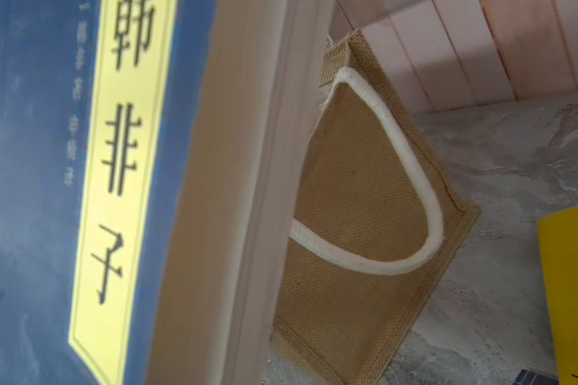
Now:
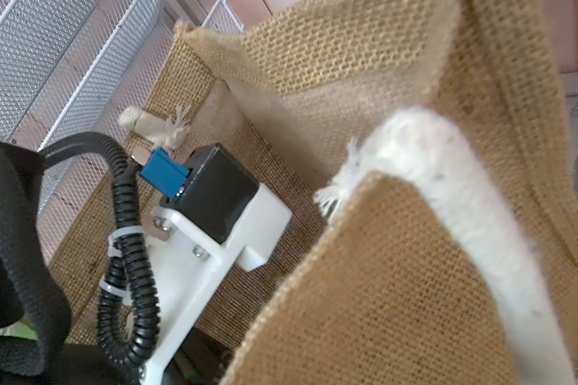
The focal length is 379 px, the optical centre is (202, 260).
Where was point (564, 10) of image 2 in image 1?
[559, 51]
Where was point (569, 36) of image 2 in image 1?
[565, 68]
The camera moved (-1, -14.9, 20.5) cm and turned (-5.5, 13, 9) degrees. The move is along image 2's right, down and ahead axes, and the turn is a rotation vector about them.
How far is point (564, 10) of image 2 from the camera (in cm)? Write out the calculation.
Match in image 1: (559, 51)
Lens distortion: small, but non-square pixels can throw off triangulation
Depth by eye ≈ 28.9 cm
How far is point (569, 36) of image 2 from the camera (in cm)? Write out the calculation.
Match in image 1: (565, 68)
Lens distortion: small, but non-square pixels can throw off triangulation
Depth by eye ≈ 29.7 cm
